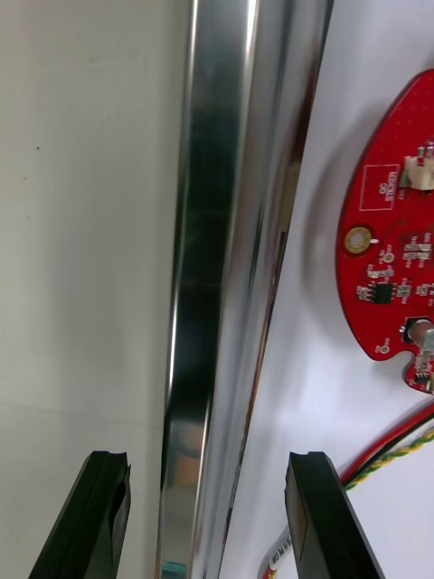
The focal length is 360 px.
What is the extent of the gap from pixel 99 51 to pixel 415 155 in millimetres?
75

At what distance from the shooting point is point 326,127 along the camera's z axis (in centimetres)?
8.4

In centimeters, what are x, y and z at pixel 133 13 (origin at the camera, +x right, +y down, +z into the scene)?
(-1.7, -6.3, 8.0)

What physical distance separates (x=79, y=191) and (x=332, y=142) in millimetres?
67

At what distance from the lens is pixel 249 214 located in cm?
6.9

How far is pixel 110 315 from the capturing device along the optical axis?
11.2 cm

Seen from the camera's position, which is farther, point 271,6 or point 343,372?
point 343,372

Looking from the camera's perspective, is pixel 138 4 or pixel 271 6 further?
pixel 138 4

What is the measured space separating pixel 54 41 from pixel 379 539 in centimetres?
19.5

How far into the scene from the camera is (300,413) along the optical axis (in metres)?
0.117

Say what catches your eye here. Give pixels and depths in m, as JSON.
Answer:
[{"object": "circuit board", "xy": [393, 235], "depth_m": 0.078}]

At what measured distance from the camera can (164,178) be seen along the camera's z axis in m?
0.094

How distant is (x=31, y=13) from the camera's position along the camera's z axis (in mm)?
83

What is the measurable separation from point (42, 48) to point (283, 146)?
2.49 inches

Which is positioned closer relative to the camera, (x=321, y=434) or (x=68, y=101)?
(x=68, y=101)

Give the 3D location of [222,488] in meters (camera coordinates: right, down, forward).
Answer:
(0.005, 0.067, 0.118)

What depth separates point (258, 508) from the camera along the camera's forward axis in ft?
0.449

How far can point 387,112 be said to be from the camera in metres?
0.070
